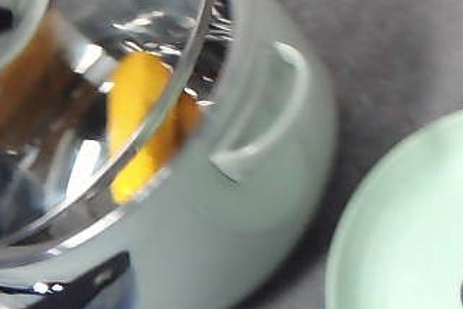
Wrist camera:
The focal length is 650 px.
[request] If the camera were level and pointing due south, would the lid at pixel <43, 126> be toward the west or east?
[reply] east
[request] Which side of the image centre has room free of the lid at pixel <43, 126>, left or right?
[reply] right
